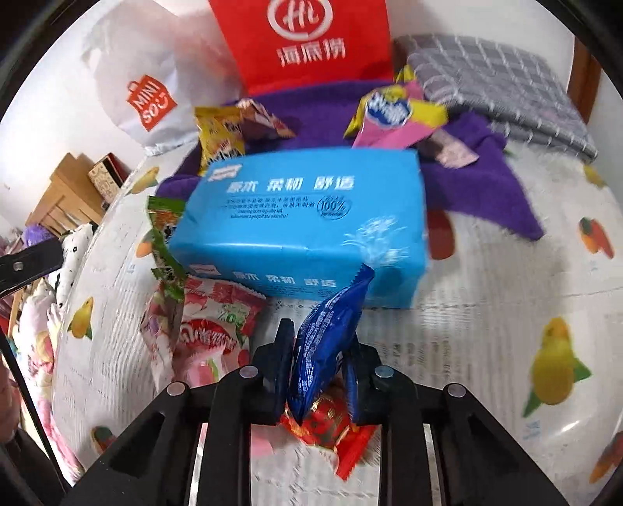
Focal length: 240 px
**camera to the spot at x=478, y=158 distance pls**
17.8 cm

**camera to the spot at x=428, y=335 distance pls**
12.9 cm

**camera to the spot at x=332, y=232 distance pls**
10.9 cm

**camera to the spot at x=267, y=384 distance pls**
7.4 cm

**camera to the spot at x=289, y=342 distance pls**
9.6 cm

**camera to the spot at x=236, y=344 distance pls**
13.5 cm

